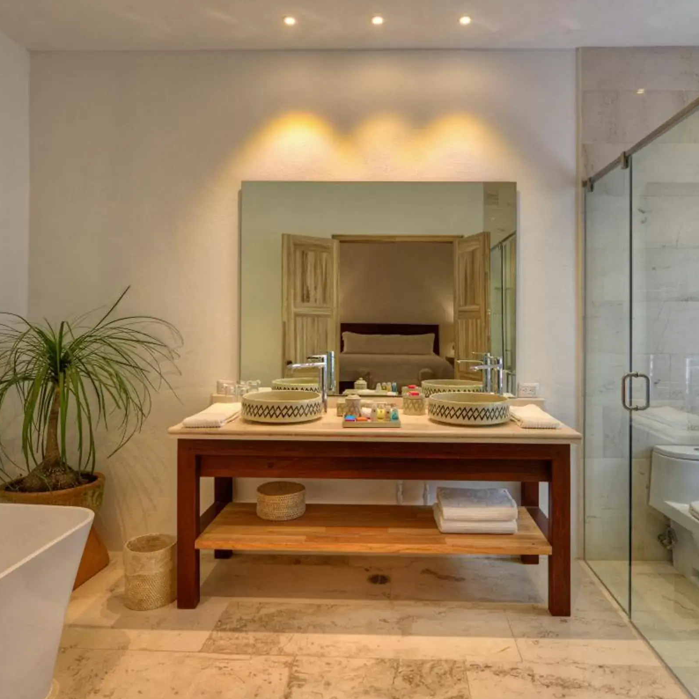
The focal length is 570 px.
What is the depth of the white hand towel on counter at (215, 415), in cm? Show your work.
Edges: (189, 428), (239, 402)
True size ≈ 23.8 cm
Size in pixels = √((239 - 189)² + (428 - 402)²) = 56 px
Depth = focal length · true size / size in pixels = 570 · 23.8 / 56 = 242.2 cm
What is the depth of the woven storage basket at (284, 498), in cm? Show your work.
Edges: (256, 501), (306, 501)
True size ≈ 22.4 cm
Size in pixels = 306 - 256 = 50 px
Depth = focal length · true size / size in pixels = 570 · 22.4 / 50 = 255.4 cm
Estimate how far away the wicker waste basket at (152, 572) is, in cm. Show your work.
Edges: (149, 533), (149, 610)
True size ≈ 31.5 cm
Size in pixels = 610 - 533 = 77 px
Depth = focal length · true size / size in pixels = 570 · 31.5 / 77 = 233.2 cm
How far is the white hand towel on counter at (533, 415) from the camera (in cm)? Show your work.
Edges: (511, 420), (558, 420)
True size ≈ 19.8 cm
Size in pixels = 558 - 511 = 47 px
Depth = focal length · true size / size in pixels = 570 · 19.8 / 47 = 240.1 cm
